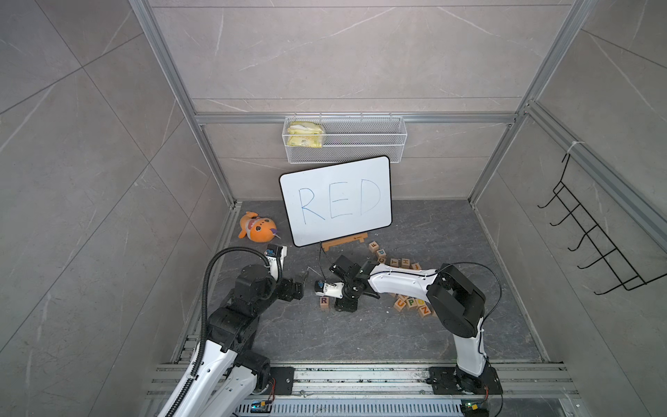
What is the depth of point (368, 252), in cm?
105.2
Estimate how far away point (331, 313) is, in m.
0.886
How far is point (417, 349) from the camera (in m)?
0.812
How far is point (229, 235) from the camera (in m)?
1.129
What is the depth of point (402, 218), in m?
1.168
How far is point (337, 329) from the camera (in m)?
0.851
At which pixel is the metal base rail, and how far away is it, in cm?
(290, 385), 74.5 cm
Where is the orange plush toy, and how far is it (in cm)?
(260, 229), 101.2 cm
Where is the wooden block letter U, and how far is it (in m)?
(400, 304), 0.875 m
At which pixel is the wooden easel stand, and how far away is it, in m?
(361, 237), 1.040 m
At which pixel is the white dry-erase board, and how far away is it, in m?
(327, 203), 0.953 m
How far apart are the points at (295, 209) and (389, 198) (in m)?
0.378
